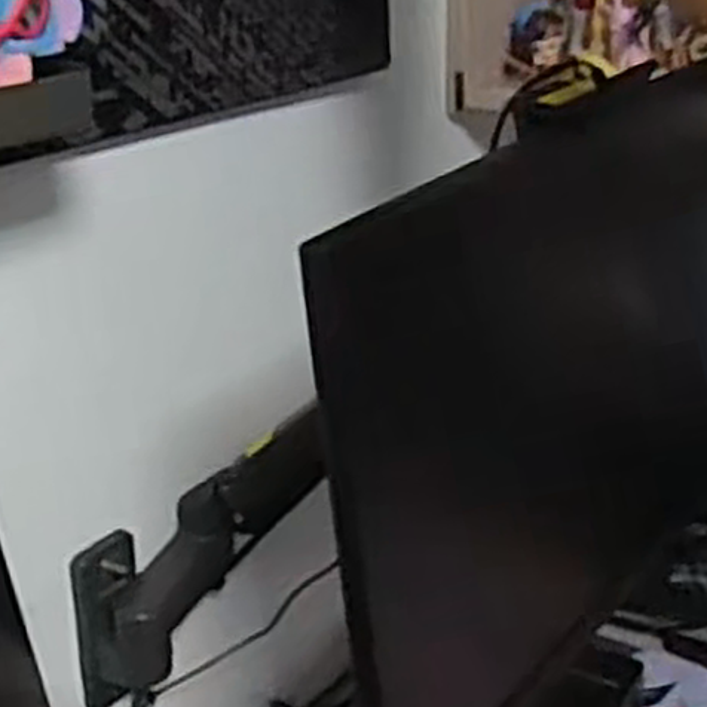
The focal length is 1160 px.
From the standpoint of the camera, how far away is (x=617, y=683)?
3.539ft

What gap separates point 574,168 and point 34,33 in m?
0.33

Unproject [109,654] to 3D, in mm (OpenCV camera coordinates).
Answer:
(-183, 225, 850)

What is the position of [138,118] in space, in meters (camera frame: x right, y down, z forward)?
(-0.148, -0.162, 0.789)

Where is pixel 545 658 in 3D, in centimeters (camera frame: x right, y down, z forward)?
(12.2, 19.7, 75.6)

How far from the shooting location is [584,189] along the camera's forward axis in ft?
2.38

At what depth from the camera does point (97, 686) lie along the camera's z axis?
34.00 inches

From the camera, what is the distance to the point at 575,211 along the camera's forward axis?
0.73m

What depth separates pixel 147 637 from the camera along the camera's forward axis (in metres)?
0.86

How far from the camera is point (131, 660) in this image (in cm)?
85.6

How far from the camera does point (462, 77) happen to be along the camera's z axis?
118.7cm

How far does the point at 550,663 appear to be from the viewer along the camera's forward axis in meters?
0.76

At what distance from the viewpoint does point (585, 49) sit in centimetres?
118.4
